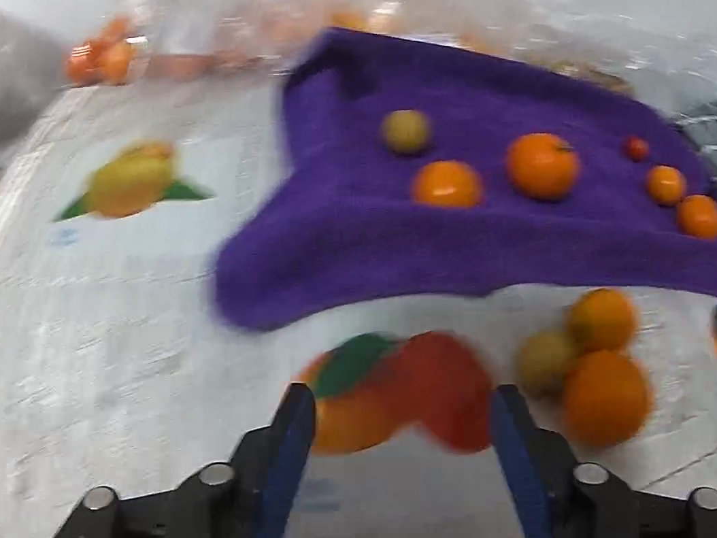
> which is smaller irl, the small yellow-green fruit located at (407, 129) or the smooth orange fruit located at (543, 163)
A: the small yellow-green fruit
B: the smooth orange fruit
A: the small yellow-green fruit
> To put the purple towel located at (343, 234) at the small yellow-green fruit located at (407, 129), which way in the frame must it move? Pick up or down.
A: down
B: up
B: up
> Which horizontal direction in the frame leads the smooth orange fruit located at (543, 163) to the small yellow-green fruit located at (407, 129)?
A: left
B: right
A: left
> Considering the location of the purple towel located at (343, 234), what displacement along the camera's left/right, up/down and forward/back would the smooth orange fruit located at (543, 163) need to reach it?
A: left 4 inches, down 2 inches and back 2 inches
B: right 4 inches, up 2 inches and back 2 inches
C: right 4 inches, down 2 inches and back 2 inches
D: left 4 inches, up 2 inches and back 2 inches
A: left 4 inches, down 2 inches and back 2 inches
